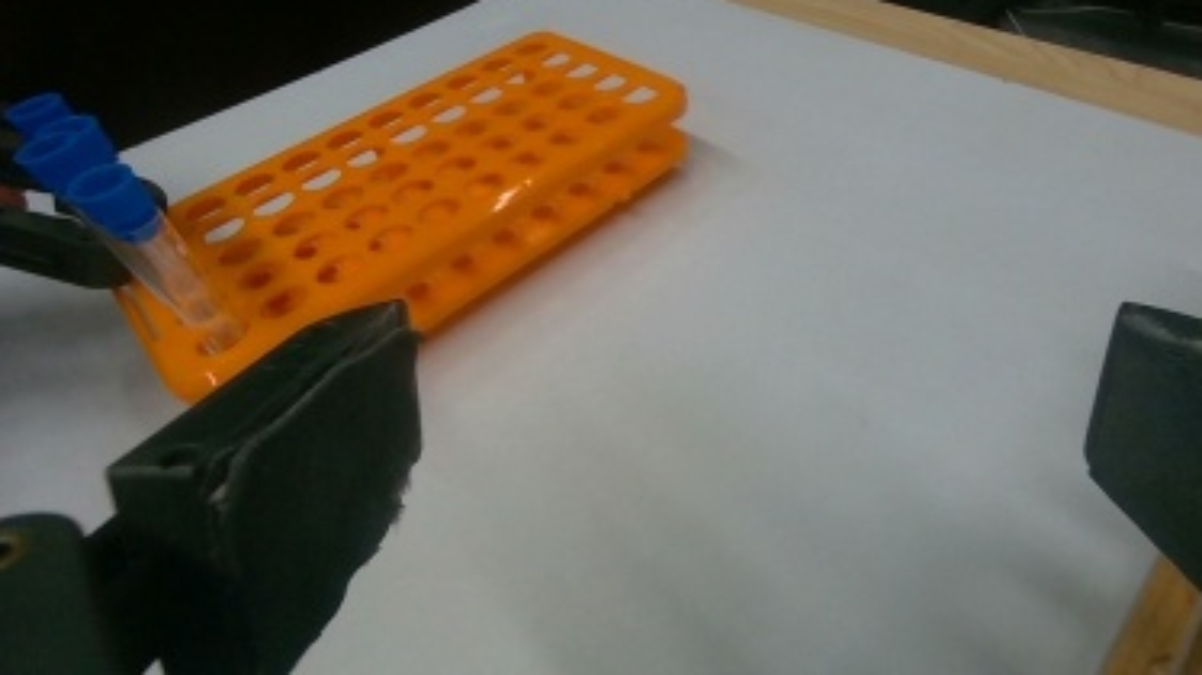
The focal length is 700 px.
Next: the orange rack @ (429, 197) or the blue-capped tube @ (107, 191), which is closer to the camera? Should be the blue-capped tube.
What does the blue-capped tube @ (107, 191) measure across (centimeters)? Just about 1.7 cm.
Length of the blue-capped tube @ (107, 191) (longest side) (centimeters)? Around 6.9 cm, longest side.
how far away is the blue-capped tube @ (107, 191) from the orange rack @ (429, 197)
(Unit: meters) Looks like 0.114 m.
